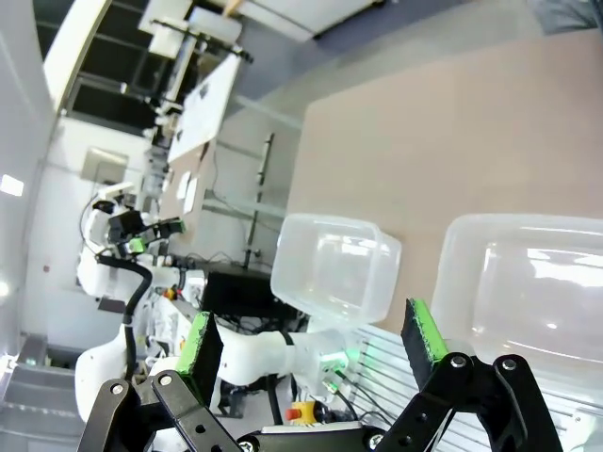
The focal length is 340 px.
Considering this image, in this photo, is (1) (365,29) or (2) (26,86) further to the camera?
(2) (26,86)

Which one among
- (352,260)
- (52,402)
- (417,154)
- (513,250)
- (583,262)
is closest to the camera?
(583,262)

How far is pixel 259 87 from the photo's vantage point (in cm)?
365.0

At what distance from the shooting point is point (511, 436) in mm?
72

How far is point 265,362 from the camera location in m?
0.762

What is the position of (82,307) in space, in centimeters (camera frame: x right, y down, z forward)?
(-392.4, 133.1, 518.1)

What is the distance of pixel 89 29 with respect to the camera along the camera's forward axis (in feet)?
14.778

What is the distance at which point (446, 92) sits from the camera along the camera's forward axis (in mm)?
643

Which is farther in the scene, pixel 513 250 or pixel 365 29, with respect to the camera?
pixel 365 29

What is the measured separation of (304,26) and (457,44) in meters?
1.539

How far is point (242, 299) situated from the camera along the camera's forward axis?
6.573 ft

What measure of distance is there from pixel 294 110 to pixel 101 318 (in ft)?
16.803

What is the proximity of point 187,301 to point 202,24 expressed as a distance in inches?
170.48

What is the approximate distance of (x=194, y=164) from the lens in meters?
1.960

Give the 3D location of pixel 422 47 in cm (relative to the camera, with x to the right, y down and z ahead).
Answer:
(72.8, -111.9, 177.6)

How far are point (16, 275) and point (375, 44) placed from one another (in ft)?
18.467

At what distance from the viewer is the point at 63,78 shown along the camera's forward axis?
4.432 m

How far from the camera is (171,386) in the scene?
9.4 centimetres

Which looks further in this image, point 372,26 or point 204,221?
point 204,221

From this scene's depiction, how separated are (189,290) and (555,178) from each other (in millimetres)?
1802

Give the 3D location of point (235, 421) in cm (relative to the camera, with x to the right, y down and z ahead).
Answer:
(-60.5, 170.8, 275.8)

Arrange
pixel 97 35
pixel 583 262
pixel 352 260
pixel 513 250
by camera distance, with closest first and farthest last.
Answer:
pixel 583 262
pixel 513 250
pixel 352 260
pixel 97 35

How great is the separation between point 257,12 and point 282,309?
2.367 m
